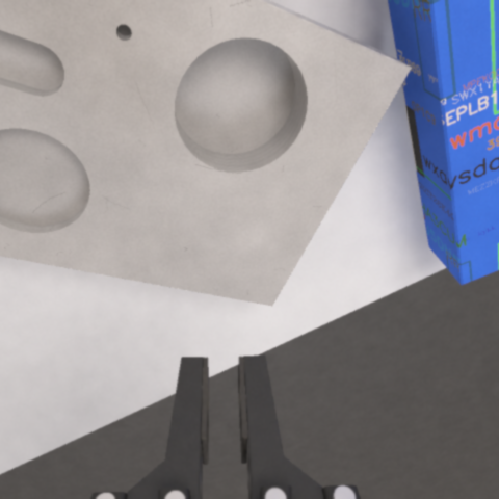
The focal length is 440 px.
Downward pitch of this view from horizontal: 51°
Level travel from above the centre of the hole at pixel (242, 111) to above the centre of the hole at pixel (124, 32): 4.4 centimeters
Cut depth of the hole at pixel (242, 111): 1.6 centimeters
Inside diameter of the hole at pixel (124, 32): 0.5 centimeters
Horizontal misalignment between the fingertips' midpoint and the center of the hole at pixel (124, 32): 8.4 centimeters
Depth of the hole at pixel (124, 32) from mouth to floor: 0.7 centimeters
